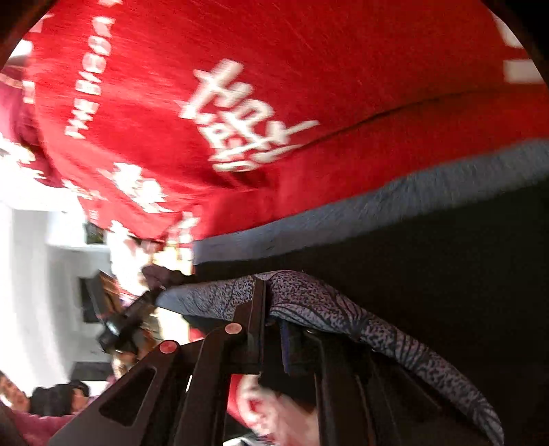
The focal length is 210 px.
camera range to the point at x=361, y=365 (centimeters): 6.3
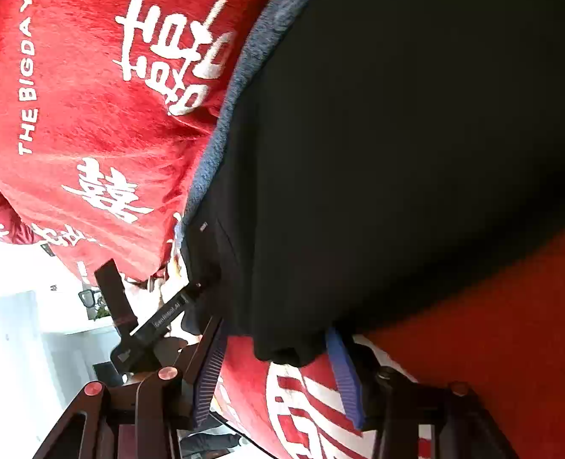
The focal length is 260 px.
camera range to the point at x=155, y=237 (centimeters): 59.2
